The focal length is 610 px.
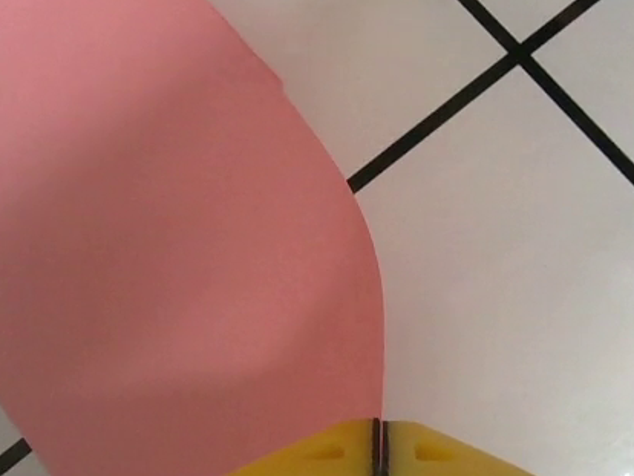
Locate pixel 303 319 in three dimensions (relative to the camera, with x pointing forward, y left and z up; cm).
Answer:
(14.0, 0.3, -1.9)

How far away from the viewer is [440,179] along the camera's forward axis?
0.144 meters

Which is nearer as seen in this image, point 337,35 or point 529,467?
point 529,467

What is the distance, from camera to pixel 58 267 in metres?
0.149

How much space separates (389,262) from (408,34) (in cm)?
5.9

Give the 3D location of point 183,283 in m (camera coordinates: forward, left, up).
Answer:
(0.144, 0.031, -0.011)

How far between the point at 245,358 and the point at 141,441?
2.9 centimetres

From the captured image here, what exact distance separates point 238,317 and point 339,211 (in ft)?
0.111

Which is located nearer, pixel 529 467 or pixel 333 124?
pixel 529 467

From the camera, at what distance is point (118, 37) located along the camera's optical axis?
0.158m

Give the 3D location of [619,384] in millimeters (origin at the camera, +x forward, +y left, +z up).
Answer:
(130, -68, -33)

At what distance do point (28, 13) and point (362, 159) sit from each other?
0.094 m

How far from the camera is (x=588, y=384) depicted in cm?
13.1

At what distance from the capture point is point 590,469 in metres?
0.128

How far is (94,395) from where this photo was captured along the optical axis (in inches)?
5.63

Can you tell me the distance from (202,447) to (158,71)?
9.1 cm

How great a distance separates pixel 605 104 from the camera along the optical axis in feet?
0.464

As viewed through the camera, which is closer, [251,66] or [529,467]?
[529,467]

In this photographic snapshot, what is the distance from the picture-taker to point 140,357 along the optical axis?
0.467ft

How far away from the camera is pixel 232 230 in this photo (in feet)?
0.476

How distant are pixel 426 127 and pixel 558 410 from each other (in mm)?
73
